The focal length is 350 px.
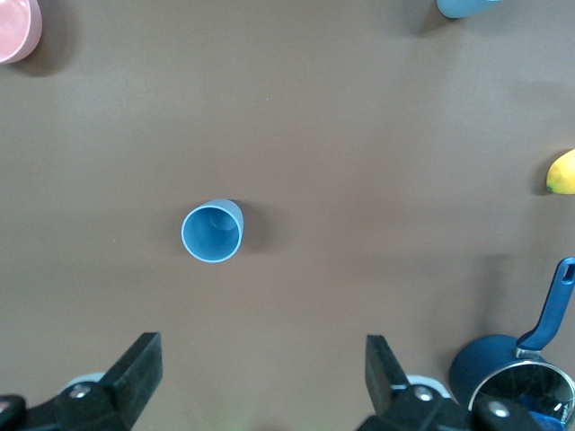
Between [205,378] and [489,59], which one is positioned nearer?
[489,59]

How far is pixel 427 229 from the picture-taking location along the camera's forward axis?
1.845ft

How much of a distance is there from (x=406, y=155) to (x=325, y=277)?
0.767 feet

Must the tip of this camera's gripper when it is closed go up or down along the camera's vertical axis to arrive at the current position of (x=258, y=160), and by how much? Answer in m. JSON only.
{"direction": "up", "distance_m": 0.147}

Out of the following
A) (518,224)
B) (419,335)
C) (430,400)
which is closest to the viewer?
(430,400)

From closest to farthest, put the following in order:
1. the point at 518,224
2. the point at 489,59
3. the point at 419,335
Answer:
the point at 489,59
the point at 518,224
the point at 419,335

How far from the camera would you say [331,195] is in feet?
1.80

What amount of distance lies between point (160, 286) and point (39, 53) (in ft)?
1.29

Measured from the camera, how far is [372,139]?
0.53m

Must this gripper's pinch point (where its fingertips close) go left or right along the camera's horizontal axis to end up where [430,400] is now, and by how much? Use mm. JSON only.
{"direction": "right", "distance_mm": 52}

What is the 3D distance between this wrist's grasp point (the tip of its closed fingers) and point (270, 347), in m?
0.48

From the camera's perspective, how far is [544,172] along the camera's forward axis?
0.54 m

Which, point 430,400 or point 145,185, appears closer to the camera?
point 430,400

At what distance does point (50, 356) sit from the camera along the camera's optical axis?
0.62 metres

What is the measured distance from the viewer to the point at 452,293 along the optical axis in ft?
1.93

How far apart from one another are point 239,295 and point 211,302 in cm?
5.0

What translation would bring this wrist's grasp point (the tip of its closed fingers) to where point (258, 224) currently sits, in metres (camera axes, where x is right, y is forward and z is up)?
(-0.040, 0.398, 0.047)

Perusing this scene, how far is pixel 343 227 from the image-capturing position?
562 mm

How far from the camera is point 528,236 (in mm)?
564

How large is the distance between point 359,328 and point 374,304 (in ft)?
0.17

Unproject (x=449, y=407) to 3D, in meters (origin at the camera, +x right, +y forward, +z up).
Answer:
(0.047, 0.102, -0.056)

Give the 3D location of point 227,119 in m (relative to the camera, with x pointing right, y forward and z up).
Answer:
(-0.093, 0.522, 0.146)

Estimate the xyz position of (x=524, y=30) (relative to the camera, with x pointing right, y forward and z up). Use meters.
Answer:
(0.334, 0.491, 0.265)

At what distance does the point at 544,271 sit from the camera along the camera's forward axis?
1.899ft

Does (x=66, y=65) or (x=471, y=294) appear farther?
(x=471, y=294)

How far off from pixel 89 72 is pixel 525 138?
66.2 centimetres

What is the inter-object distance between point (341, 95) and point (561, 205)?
394 millimetres
